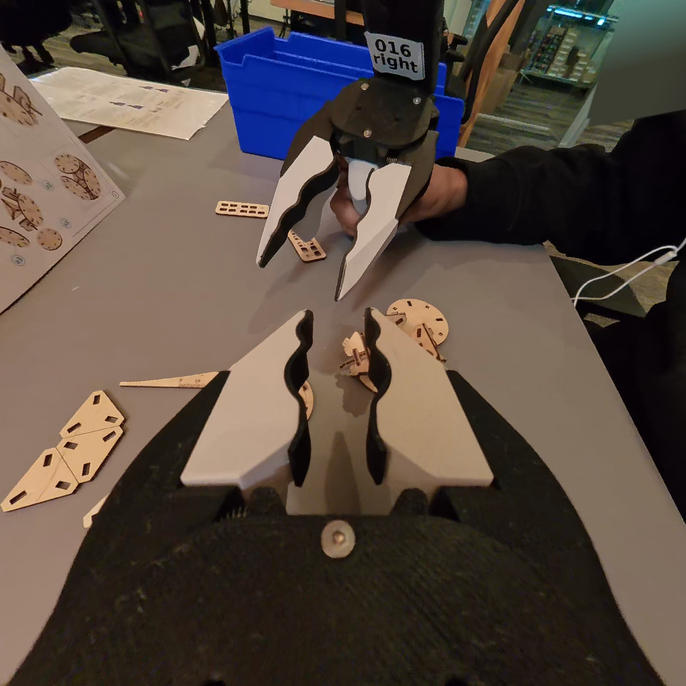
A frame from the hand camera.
Query: distance from camera to the grey table at pixel [167, 297]?
(A) 6 in (B) 9 in
Result: (B) 9 in
Query: distance camera pixel [335, 126]
(A) 13 in (B) 8 in
Result: (B) 8 in
Query: Out of pixel [301, 440] and pixel [432, 112], which one is the farther away?
(A) pixel [301, 440] (B) pixel [432, 112]
Result: (B) pixel [432, 112]
